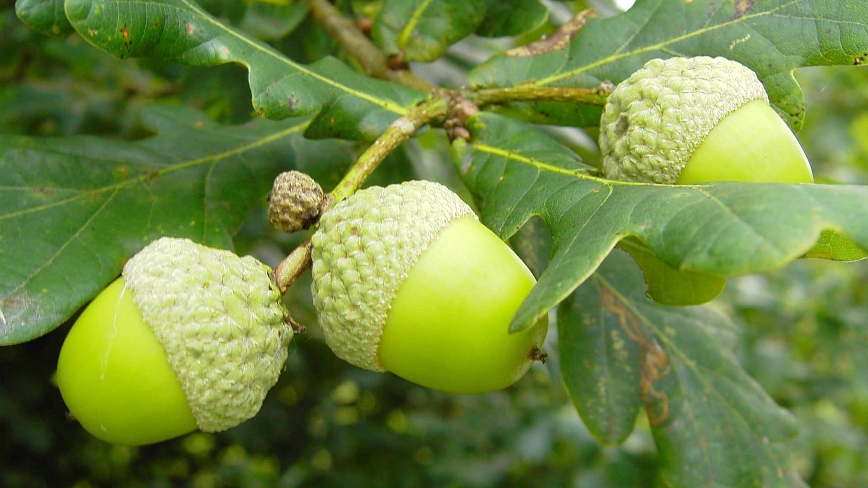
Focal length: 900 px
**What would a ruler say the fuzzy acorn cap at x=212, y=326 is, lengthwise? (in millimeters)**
Approximately 16mm

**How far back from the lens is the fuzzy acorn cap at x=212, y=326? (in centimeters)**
Approximately 7.3cm

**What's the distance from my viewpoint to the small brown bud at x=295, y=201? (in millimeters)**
Approximately 80mm

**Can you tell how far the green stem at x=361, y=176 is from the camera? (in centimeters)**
Approximately 8.4cm

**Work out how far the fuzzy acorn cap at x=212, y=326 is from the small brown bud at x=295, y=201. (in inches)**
Approximately 0.5in

